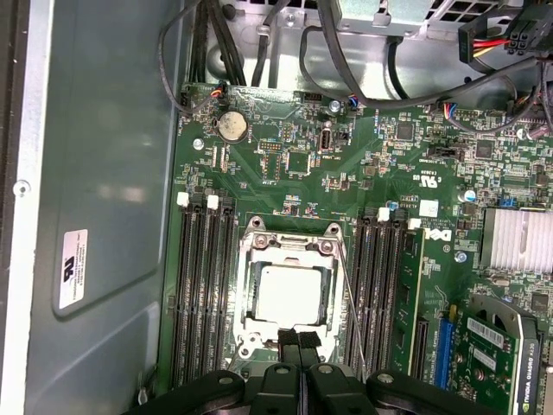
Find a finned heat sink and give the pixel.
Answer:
(518, 238)

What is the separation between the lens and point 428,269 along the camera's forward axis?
24.6cm

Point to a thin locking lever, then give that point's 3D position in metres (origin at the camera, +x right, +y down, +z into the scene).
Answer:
(350, 295), at (0.053, 0.059, 0.243)

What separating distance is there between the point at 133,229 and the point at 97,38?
0.322ft

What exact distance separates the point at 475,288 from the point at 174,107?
0.251 meters

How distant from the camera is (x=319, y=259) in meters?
0.238

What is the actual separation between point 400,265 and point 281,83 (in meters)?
0.160

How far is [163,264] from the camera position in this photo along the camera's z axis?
0.246 m

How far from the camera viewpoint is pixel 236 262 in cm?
24.6

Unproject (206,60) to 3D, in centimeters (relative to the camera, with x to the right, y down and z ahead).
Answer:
(-5.4, -11.6, 26.0)

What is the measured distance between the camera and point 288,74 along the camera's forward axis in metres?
0.258

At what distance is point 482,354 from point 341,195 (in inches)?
5.12

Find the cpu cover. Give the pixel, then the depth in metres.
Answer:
(285, 245), 0.239 metres

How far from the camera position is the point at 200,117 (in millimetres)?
245

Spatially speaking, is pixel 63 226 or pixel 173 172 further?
pixel 173 172

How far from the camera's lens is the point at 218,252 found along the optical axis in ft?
0.804

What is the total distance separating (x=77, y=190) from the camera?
135mm

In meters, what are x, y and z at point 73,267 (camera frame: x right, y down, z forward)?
(-0.082, 0.022, 0.137)

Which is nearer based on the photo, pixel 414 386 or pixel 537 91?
pixel 414 386

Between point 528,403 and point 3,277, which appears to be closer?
point 3,277
